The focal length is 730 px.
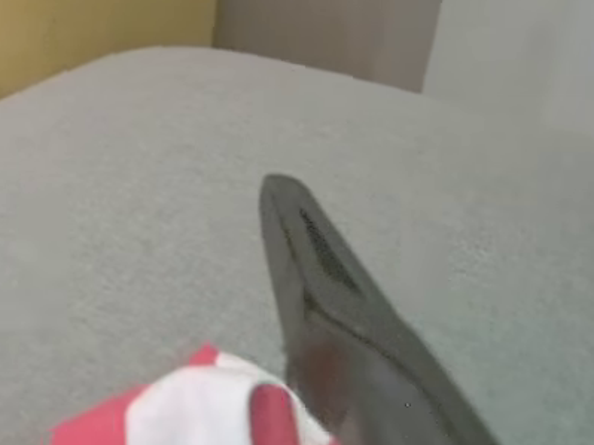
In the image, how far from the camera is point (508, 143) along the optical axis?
18.47 inches

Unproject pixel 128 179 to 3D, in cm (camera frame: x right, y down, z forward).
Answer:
(-8.4, -2.1, 36.1)

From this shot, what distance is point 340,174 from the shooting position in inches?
15.59

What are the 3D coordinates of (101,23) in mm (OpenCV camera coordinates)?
(-172, -179, 627)

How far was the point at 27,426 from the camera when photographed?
0.736 ft

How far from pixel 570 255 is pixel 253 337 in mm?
176

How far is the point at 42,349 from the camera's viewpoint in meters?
0.25

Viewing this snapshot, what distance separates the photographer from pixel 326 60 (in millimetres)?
834

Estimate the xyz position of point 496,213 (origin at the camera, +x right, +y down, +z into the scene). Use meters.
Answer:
(0.097, -0.006, 0.400)

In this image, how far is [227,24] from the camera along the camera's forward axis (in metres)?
0.84

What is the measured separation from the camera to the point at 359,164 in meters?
0.41

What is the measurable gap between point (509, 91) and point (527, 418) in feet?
2.66

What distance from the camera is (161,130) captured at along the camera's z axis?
1.365ft

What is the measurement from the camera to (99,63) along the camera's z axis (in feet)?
1.74
